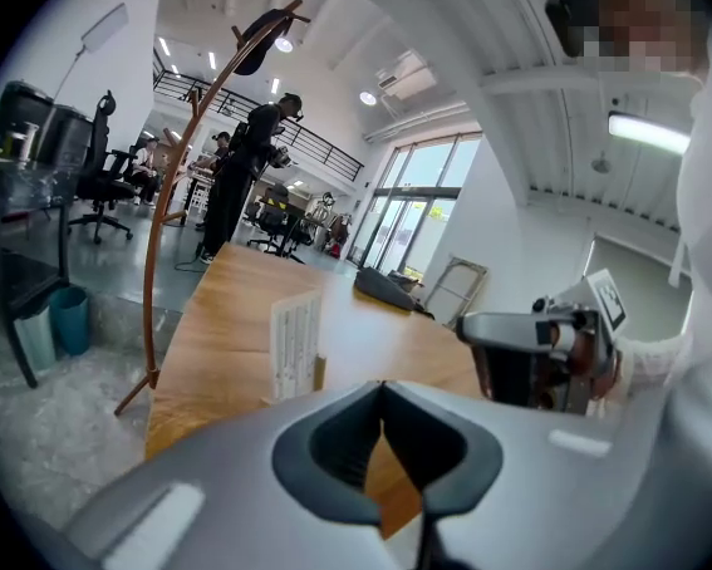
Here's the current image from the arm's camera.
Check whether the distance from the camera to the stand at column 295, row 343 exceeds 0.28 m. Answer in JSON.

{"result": false}

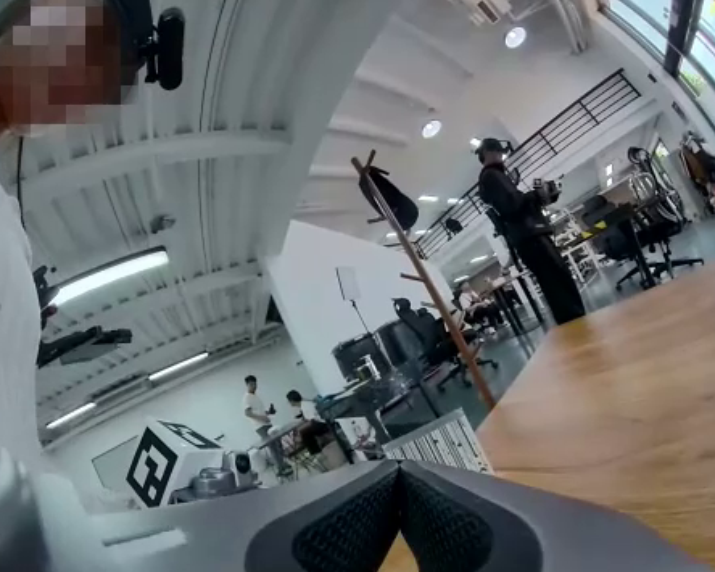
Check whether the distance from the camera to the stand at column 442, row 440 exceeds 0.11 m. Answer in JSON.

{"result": true}

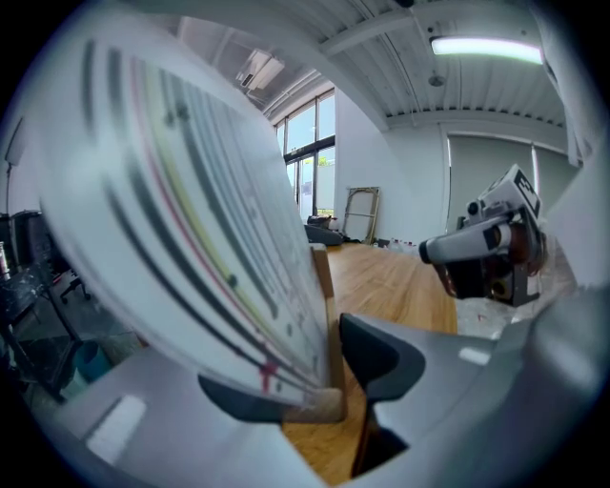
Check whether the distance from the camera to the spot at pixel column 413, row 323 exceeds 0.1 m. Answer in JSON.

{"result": true}

